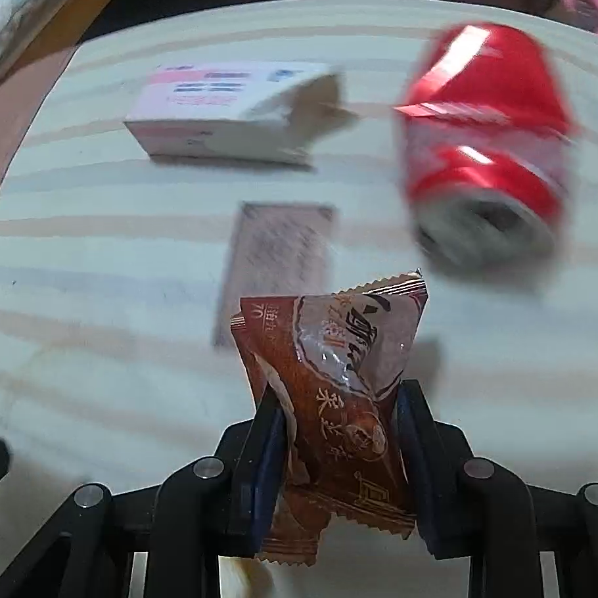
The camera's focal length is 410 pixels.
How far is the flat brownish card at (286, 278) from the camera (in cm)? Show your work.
Physical size ≈ 5.0 cm
Endpoints: (226, 268), (327, 285)
Apparent size = √((327 - 226)² + (285 - 268)²) = 102 px
Distance = focal length × physical size / apparent size = 410 × 5.0 / 102 = 20.1 cm
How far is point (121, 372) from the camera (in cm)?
17.7
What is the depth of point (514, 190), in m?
0.131
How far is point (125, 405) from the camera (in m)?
0.171
